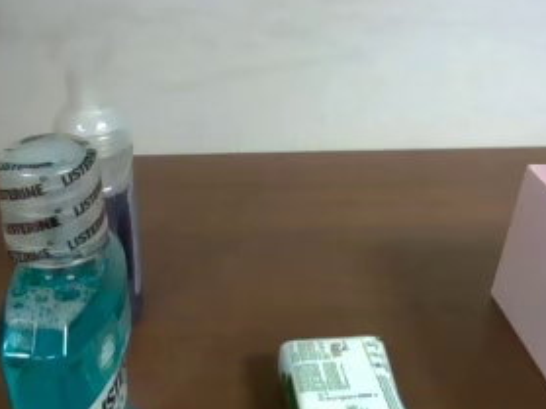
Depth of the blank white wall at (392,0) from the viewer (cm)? about 58.6 cm
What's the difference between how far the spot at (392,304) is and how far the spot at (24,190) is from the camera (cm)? about 24.5 cm
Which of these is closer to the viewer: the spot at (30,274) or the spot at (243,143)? the spot at (30,274)
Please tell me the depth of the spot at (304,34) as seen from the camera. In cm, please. about 58.9 cm
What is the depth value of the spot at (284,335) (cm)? about 38.7 cm
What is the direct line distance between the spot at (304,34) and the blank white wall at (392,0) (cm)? about 8.1 cm
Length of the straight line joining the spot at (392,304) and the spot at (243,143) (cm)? about 26.8 cm
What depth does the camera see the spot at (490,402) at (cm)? about 34.7 cm
